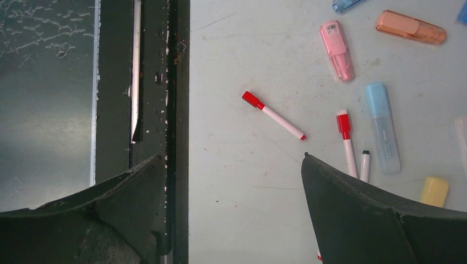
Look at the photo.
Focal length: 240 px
**length the orange highlighter @ column 396, row 24 please**
It measures roughly 86 mm.

**dist the red-capped marker @ column 342, row 115 to the red marker @ column 248, row 97?**
Close to 129 mm.

